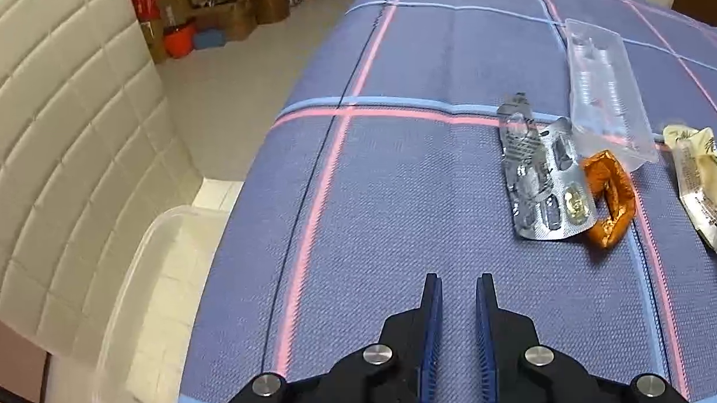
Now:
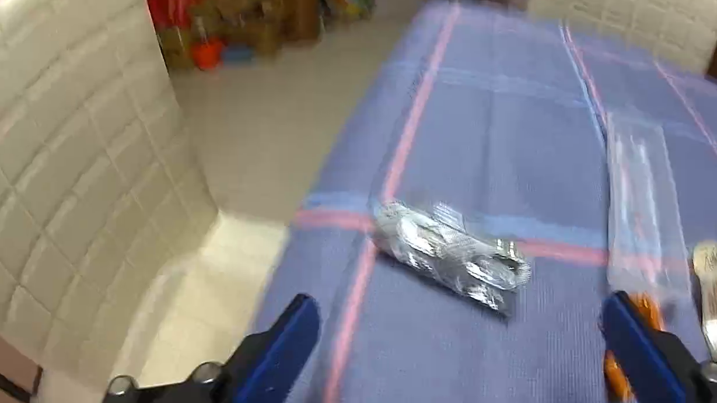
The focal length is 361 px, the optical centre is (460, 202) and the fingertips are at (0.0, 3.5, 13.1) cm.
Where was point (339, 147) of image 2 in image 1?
[311, 64]
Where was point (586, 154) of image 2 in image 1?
[546, 56]
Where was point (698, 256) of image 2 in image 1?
[667, 135]
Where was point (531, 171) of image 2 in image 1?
[494, 71]
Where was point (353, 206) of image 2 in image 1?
[324, 103]
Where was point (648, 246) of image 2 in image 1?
[612, 127]
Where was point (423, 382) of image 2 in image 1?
[394, 239]
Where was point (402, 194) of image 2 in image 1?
[369, 91]
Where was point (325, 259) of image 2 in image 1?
[298, 144]
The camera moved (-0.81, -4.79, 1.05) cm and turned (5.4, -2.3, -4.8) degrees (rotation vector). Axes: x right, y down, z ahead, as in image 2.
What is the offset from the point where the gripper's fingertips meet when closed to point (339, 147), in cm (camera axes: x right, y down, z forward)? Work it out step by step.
Match in image 1: (311, 64)
Lens distortion: too large to triangulate
Estimated depth ≈ 23.7 cm
Right of the camera ≈ -8.3 cm
Down from the camera ≈ -3.8 cm
Offset = (right, down, depth) - fingertips = (-8.3, -3.8, 23.7) - (0.0, 3.5, 13.1) = (-8.3, -7.3, 10.6) cm
Would closing now pinch that exact spot? no
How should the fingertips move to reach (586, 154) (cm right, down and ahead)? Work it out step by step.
Match in image 1: (546, 56)
Lens distortion: too large to triangulate
Estimated depth ≈ 26.2 cm
Right of the camera ≈ 9.6 cm
Down from the camera ≈ -3.6 cm
Offset = (right, down, depth) - fingertips = (9.6, -3.6, 26.2) - (0.0, 3.5, 13.1) = (9.6, -7.1, 13.1) cm
Would closing now pinch that exact spot? no
